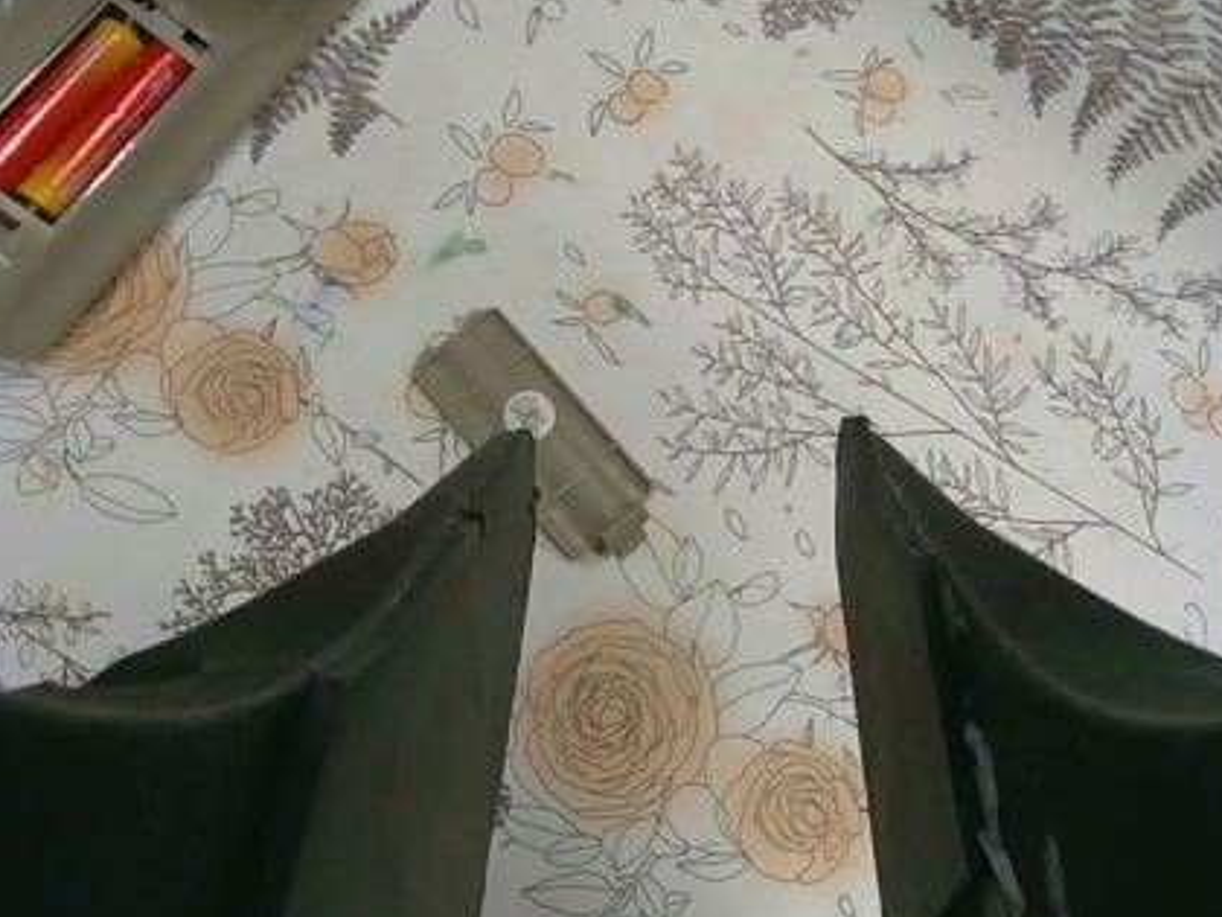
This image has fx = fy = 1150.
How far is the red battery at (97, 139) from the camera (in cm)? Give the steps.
True size ≈ 4.4 cm
Opposite edges: (36, 208), (176, 53)
Apparent size = √((176 − 36)² + (208 − 53)²) = 209 px
Distance = focal length × true size ÷ apparent size = 1150 × 4.4 ÷ 209 = 24.2 cm
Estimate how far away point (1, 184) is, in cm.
22.7
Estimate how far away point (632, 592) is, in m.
0.241
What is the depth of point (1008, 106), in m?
0.292
